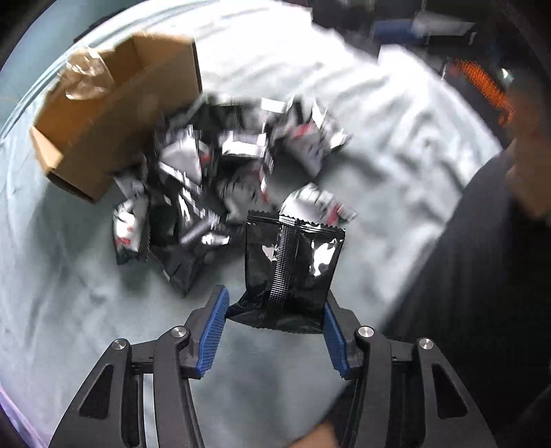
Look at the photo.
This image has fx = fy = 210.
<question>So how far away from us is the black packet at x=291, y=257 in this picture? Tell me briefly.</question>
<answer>The estimated depth of the black packet at x=291, y=257 from the camera is 3.7in.</answer>
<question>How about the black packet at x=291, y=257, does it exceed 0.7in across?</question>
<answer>Yes</answer>
